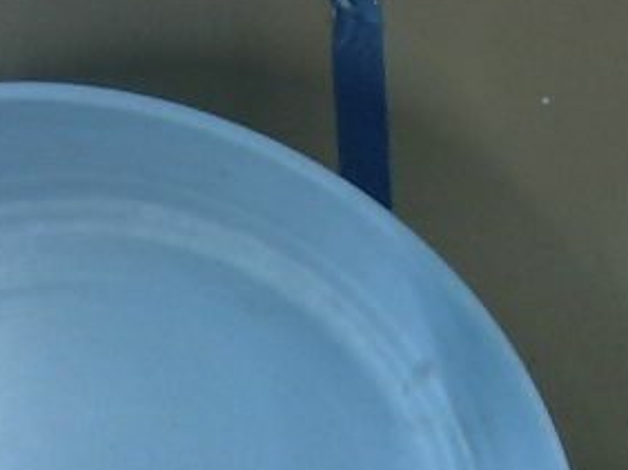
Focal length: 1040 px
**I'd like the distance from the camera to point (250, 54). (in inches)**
7.9 in.

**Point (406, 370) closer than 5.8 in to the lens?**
no

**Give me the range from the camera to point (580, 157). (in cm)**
The depth is 19.7 cm.

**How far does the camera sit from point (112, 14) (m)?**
It's about 0.202 m away.

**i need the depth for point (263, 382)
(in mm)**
Somewhere near 207 mm.

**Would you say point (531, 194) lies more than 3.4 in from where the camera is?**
yes

